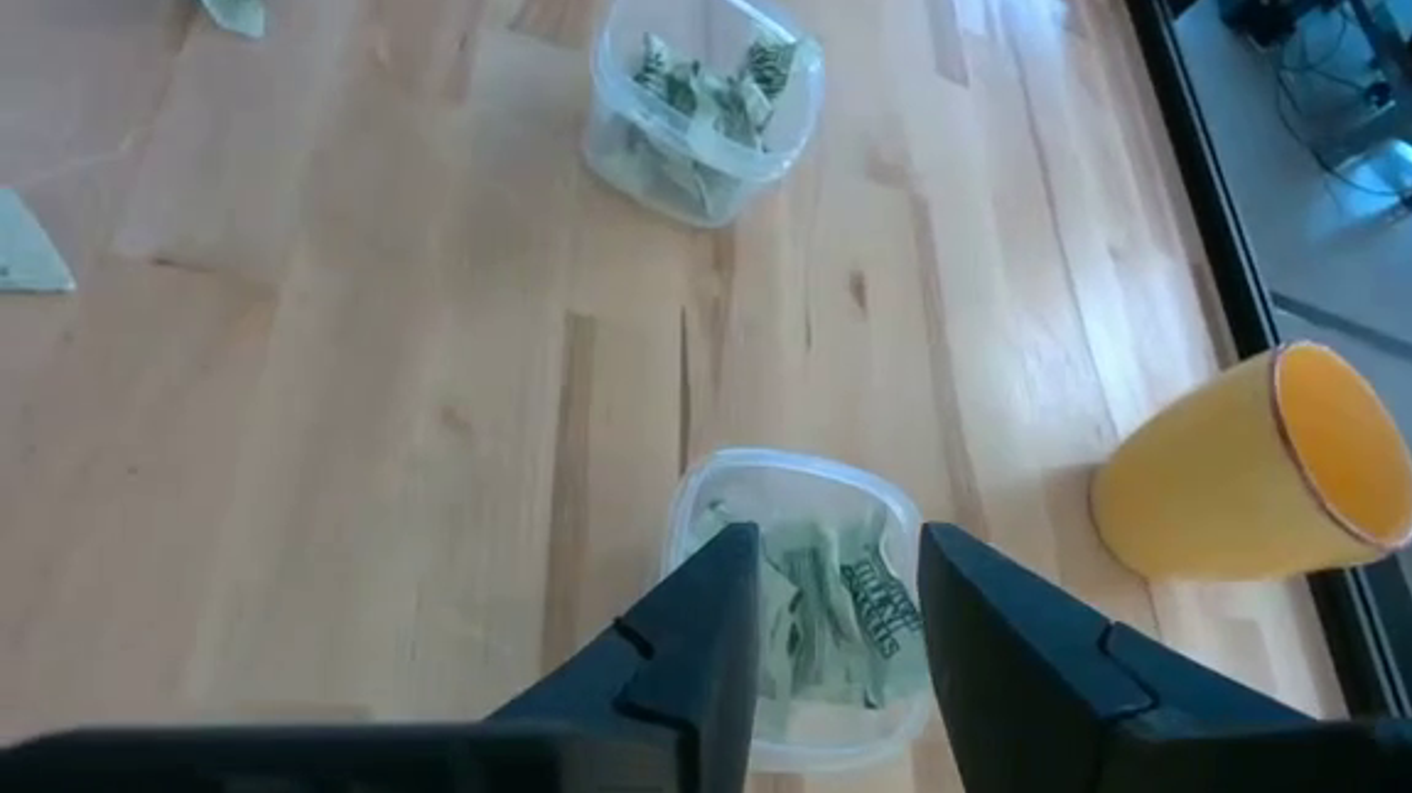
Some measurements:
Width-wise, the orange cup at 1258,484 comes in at 3.1 inches.
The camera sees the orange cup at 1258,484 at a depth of 11.5 inches.
